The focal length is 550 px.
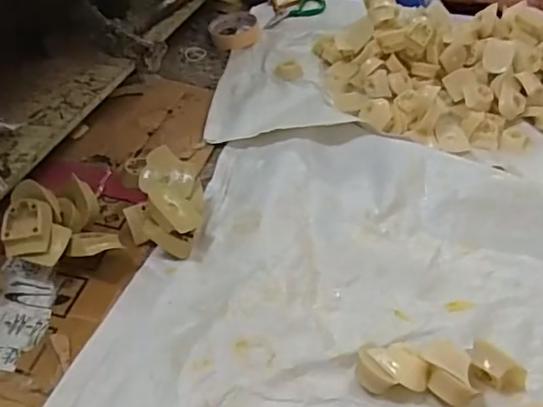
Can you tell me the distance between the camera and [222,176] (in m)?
0.646

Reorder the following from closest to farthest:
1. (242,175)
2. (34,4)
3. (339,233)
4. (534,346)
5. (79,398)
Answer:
(79,398) → (534,346) → (339,233) → (242,175) → (34,4)

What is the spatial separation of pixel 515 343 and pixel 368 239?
169 mm

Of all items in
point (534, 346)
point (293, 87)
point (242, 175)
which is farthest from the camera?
point (293, 87)

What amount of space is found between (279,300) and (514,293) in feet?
0.771

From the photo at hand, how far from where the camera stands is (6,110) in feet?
2.091

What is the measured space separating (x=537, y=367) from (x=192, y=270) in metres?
0.322

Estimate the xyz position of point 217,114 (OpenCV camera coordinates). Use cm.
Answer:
(-7.2, -11.9, 74.6)

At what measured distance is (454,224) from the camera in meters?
0.592

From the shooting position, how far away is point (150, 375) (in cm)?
45.1

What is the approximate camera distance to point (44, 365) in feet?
1.480

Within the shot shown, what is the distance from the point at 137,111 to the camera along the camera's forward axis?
28.97 inches

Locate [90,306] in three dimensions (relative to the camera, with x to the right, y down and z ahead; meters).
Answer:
(-0.163, 0.093, 0.500)

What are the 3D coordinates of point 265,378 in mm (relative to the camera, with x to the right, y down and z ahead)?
(-5, 142, 450)

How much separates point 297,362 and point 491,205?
283 millimetres

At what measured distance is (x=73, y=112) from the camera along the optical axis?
2.122 ft

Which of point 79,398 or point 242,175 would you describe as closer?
point 79,398

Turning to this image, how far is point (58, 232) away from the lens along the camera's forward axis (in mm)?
507

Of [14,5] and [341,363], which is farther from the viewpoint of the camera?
[14,5]

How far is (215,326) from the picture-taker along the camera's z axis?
0.470m

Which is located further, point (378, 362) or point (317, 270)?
point (317, 270)

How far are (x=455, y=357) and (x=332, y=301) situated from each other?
0.395 feet

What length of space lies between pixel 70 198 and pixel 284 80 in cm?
40.1
